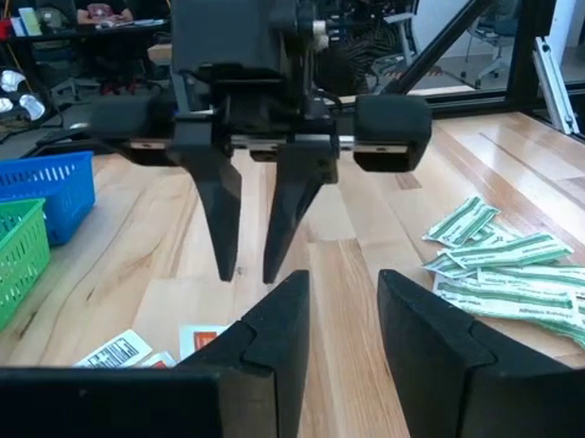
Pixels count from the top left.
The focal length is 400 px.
Relative to my gripper, is the green bin at 9,240 on the left or the right?
left
Distance from the jaw tips to the green bin at 9,240 along the approach axis?
0.162 meters
